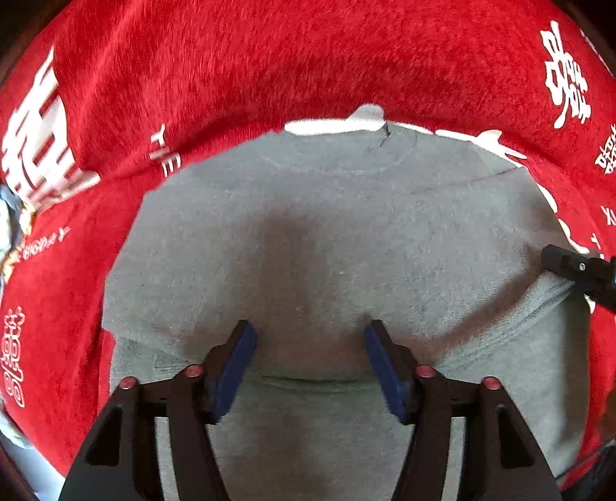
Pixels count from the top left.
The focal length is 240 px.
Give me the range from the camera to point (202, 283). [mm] From where the picture was taken, point (202, 283) is about 142 mm away.
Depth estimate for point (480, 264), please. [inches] In camera coordinates, point (480, 264) has a depth of 5.1 in.
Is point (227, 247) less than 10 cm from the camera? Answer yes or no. no
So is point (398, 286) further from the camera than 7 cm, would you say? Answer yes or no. yes
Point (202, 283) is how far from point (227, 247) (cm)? The real-world distance between point (227, 247) and point (202, 283) is approximately 3.0 cm.
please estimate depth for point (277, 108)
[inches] Point (277, 108) lies at roughly 8.4 in from the camera.
